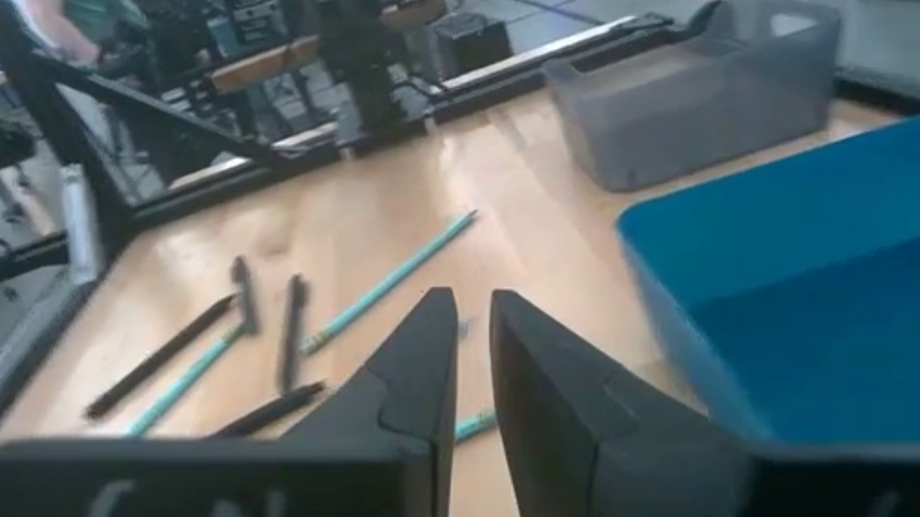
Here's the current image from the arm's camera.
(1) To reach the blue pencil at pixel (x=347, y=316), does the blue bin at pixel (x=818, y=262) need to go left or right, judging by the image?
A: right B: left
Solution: B
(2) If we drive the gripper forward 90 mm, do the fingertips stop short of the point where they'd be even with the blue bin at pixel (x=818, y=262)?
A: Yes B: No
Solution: A
